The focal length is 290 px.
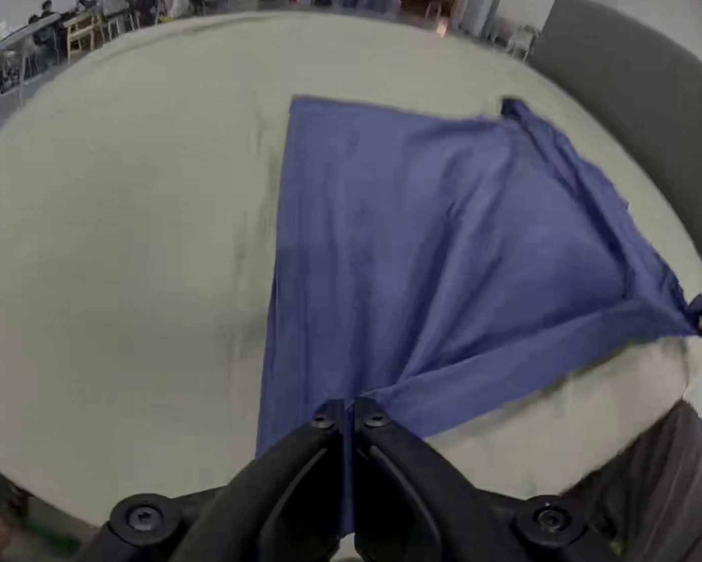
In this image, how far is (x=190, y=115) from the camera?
29.0cm

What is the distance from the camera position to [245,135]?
0.913 ft

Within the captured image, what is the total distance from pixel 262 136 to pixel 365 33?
0.657 metres

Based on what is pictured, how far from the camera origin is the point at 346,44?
1.693 ft

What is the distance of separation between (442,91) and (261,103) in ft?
1.052

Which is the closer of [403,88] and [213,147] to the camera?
[213,147]

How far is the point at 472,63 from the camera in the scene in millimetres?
629

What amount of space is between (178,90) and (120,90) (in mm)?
153

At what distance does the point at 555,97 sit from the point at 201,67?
105.5cm

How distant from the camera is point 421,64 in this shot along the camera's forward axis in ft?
1.652

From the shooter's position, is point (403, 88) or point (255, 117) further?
point (403, 88)

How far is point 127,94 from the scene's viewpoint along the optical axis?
315 millimetres

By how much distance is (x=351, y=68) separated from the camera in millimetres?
418

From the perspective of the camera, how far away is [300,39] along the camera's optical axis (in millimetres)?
507

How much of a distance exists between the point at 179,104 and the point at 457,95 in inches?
18.14

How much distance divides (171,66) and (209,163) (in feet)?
1.215

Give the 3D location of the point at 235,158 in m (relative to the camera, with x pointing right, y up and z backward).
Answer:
(-0.119, 0.126, -0.262)

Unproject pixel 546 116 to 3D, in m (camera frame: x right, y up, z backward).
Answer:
(0.468, 0.385, -0.503)

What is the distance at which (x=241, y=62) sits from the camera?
0.389 m

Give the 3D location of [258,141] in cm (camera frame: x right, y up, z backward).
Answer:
(-10.0, 15.2, -27.6)
